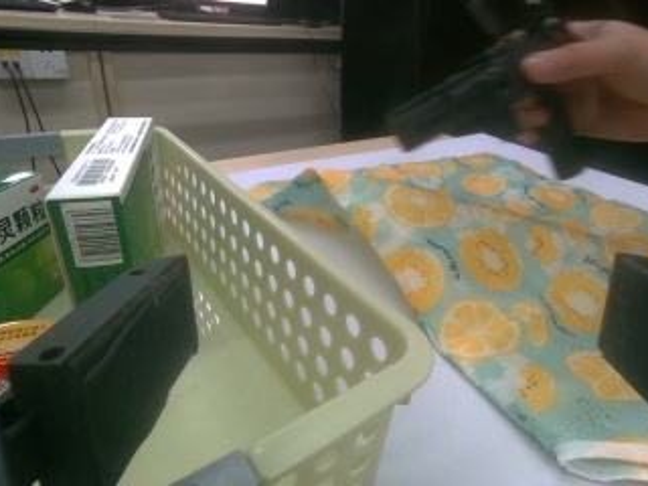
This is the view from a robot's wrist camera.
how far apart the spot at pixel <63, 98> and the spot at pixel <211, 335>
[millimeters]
Approx. 1330 mm.
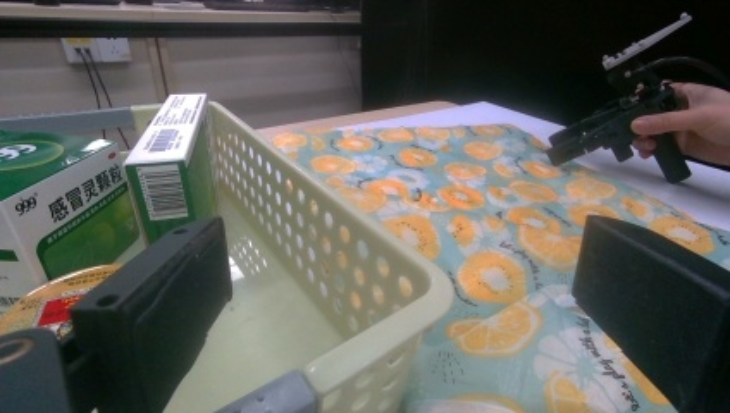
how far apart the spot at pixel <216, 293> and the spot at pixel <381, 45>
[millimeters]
Approx. 1562 mm.
